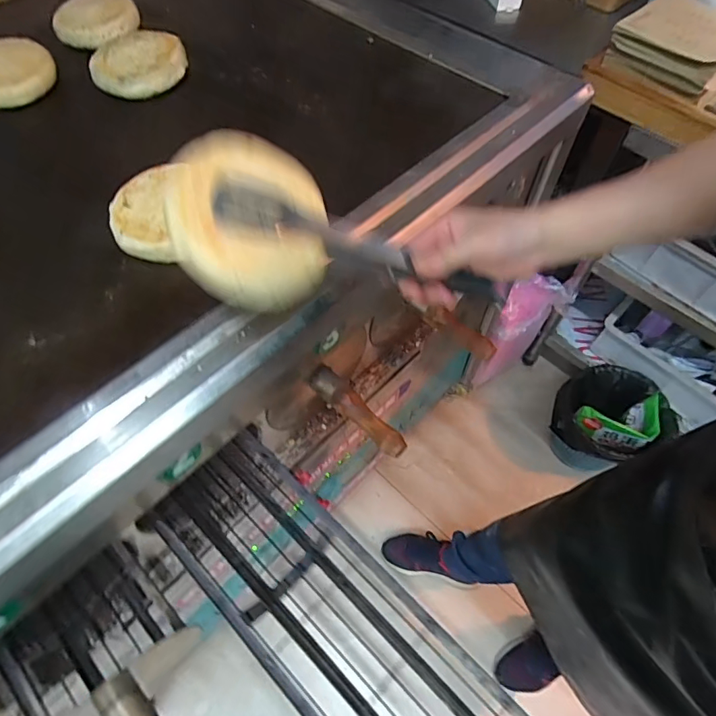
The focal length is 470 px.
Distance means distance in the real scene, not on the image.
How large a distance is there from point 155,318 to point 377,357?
0.398 metres

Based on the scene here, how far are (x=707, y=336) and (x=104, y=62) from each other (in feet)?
3.944

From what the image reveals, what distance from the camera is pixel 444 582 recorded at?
1.150 m

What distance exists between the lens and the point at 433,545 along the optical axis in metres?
1.172

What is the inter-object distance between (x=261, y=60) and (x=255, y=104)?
0.097m

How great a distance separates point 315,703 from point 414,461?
848mm

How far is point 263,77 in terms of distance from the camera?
649 mm

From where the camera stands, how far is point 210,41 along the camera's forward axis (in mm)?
697

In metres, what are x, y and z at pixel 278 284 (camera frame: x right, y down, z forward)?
(-0.058, -0.054, 0.341)

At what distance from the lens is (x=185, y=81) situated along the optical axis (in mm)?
662

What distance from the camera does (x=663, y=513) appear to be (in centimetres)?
50.6

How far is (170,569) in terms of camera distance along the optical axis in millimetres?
638

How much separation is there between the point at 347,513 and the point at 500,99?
102.5 cm

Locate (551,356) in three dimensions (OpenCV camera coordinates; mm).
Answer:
(606, -5, 1472)

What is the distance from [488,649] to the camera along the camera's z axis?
1098 mm

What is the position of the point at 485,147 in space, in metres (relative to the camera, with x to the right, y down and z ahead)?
(0.150, -0.247, 0.550)

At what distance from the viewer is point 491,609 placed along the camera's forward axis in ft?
3.703

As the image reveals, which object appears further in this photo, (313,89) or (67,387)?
(313,89)

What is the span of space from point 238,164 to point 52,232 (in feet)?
0.946

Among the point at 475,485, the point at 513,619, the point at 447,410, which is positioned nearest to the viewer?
the point at 513,619

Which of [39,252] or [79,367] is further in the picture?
[39,252]

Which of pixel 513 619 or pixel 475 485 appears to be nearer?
pixel 513 619

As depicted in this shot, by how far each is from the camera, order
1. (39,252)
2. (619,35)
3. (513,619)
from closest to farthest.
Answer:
(39,252) → (619,35) → (513,619)
